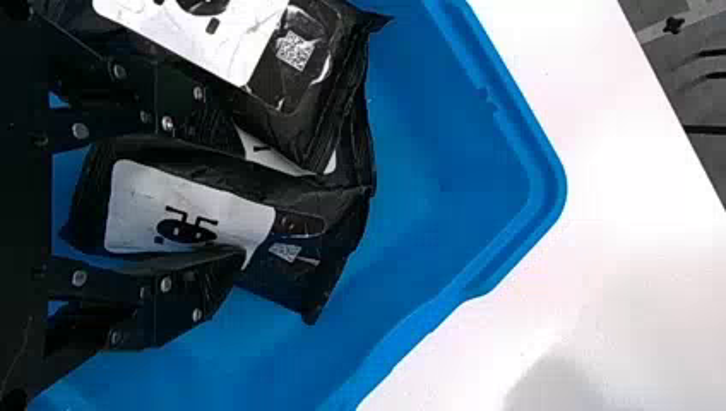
### Confirm or deny: the small printed square seen at [295, 48] is wider than 3.1 centimetres. Write 1 for yes and 0 for no.
0

### What depth does the camera see the blue bin at? In cm, please.
23

